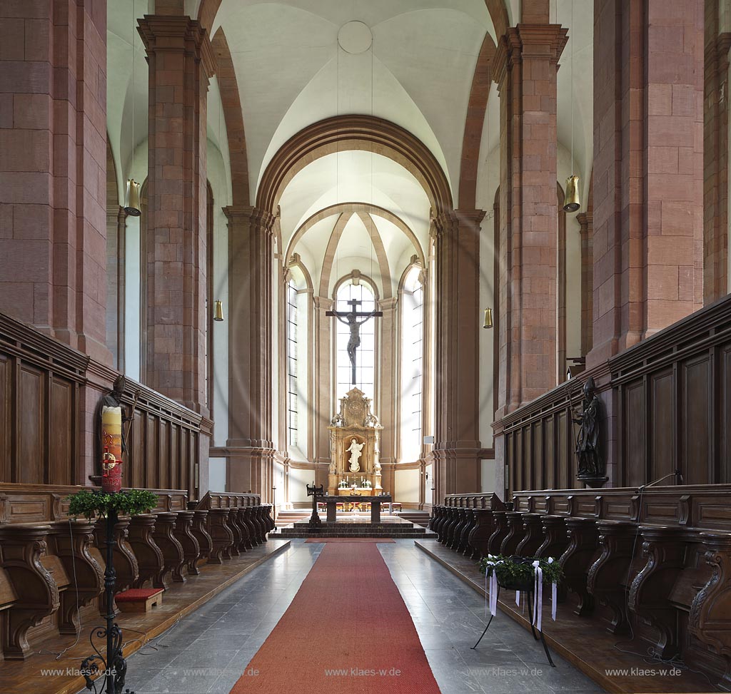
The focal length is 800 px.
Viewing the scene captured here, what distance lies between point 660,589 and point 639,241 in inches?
170

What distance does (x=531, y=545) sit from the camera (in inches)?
292

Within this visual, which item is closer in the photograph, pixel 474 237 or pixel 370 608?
pixel 370 608

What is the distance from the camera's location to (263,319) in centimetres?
2178

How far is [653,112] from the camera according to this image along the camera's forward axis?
25.5 feet

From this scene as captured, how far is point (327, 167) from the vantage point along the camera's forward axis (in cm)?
2580

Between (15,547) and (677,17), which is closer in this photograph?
(15,547)

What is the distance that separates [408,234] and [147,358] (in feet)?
57.9

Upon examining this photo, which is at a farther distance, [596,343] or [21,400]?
[596,343]

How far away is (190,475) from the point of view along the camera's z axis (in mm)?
12766

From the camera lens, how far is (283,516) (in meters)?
23.8

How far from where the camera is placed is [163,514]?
7.55 m

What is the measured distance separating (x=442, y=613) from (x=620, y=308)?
339 cm

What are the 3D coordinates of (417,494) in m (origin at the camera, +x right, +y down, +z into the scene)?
(1.94, 5.54, 29.94)

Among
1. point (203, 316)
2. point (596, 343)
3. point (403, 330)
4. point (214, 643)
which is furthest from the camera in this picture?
point (403, 330)

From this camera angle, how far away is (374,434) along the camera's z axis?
102 feet

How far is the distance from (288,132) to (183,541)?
49.5ft

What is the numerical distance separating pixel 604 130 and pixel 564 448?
12.6 feet

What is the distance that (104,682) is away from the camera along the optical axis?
424cm

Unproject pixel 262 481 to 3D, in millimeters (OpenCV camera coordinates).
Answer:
(-2694, 3506, 20844)

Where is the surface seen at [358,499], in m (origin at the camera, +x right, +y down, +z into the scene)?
(-0.18, 3.67, 19.17)

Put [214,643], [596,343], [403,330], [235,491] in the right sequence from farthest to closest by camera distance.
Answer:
1. [403,330]
2. [235,491]
3. [596,343]
4. [214,643]

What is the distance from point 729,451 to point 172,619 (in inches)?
170
